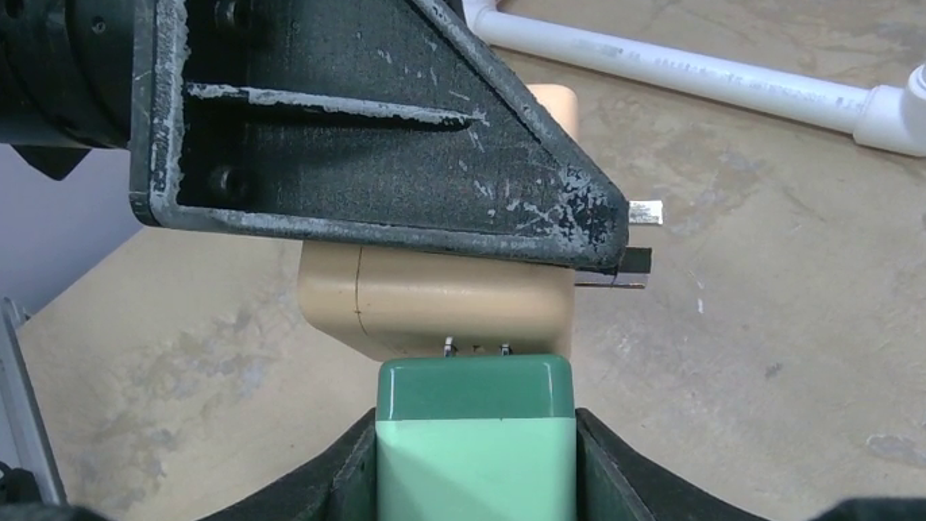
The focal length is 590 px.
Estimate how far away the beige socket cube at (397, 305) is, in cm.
11.5
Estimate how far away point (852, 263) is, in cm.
31.9
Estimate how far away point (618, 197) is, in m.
0.10
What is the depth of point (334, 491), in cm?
9.1
